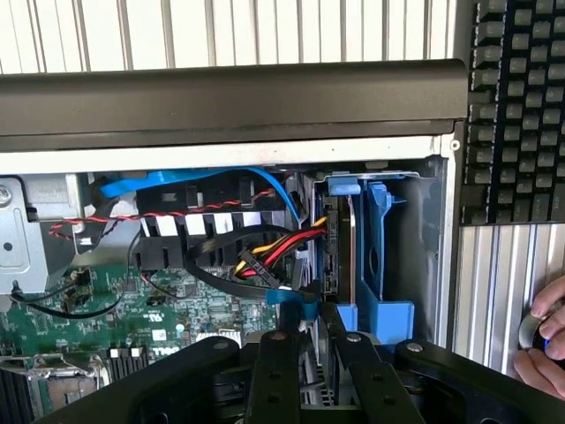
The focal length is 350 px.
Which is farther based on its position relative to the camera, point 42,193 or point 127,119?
point 42,193

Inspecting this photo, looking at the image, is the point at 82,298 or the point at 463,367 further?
the point at 82,298

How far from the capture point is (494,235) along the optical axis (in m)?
0.37

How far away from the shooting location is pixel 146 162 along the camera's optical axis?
0.17 m

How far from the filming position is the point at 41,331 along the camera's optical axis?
1.146 ft

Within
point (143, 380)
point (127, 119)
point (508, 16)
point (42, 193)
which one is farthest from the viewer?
point (508, 16)

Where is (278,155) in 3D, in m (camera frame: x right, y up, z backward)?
(-0.002, 0.030, -0.171)

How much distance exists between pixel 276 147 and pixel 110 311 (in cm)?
27.6

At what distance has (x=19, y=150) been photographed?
0.554ft

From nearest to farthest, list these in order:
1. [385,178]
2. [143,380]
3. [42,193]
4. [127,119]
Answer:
[143,380]
[127,119]
[385,178]
[42,193]

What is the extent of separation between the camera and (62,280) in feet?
1.11

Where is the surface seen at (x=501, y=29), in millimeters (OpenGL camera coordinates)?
(188, 159, -294)

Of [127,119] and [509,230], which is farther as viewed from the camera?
[509,230]

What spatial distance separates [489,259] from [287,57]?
29.9 cm

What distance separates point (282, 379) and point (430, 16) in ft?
1.20

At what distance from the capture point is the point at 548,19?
0.30 meters

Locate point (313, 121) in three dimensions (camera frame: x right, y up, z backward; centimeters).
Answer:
(1.5, 4.5, -16.8)

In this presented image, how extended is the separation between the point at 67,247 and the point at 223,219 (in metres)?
0.14

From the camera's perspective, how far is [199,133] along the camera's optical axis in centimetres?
16.9

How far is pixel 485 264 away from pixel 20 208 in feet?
1.41

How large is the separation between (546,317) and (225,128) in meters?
0.40

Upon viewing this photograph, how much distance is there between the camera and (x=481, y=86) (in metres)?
0.31

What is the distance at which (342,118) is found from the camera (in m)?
0.17
